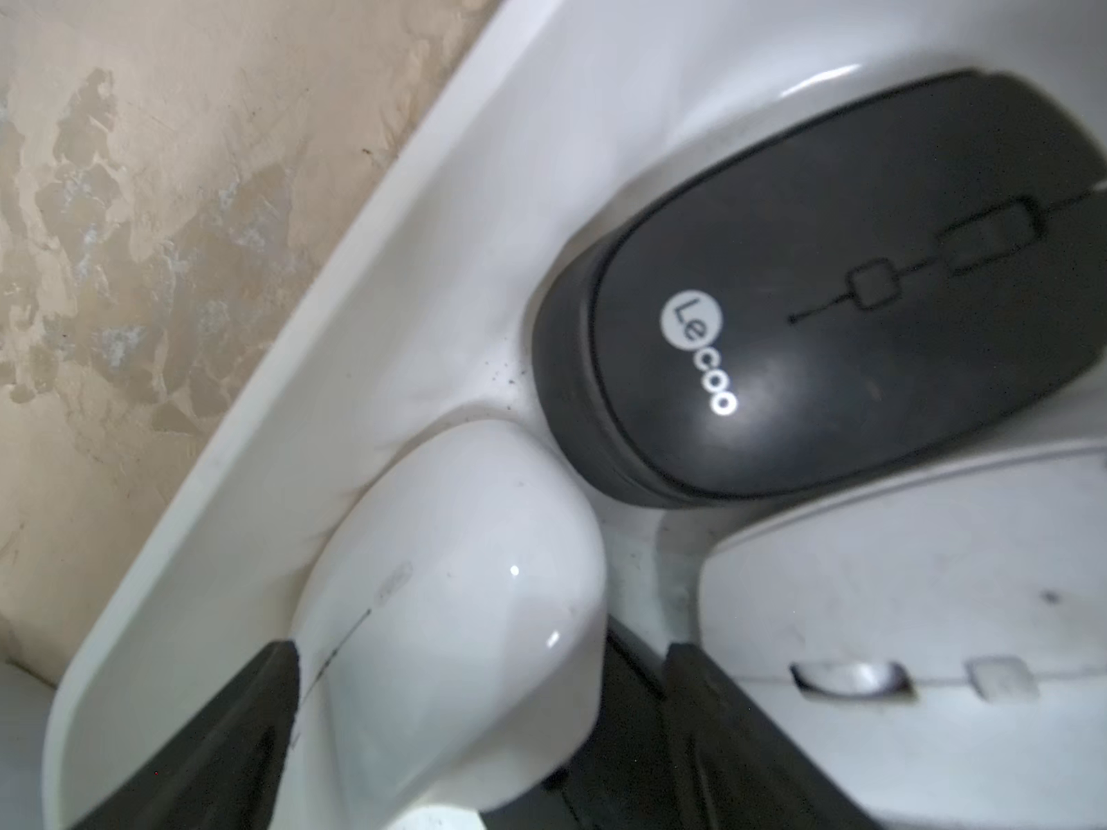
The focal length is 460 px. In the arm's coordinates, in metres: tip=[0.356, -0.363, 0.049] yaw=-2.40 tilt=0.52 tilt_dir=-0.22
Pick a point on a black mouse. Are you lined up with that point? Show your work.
Black mouse: at (877, 281)
Going straight down, the gripper lands at: (518, 606)
Error right in the image ≈ 0.063 m
Error up in the image ≈ 0.069 m
Image right, in the arm's axes = (cos(yaw), sin(yaw)) = (cos(-2.40), sin(-2.40)) = (-0.737, -0.675)
Image up, in the arm's axes = (-sin(yaw), cos(yaw)) = (0.675, -0.737)
Move = error right · image right + error up · image up = 0.063 · (-0.737, -0.675) + 0.069 · (0.675, -0.737) = (0.000, -0.093) m
Target = tip + move = (0.356, -0.363) + (0.000, -0.093) = (0.356, -0.456) m
Length of the move = √(0.000² + (-0.093)²) = 0.093 m
Lined up (within 0.02 m)? 0.093 ≥ 0.02, so no
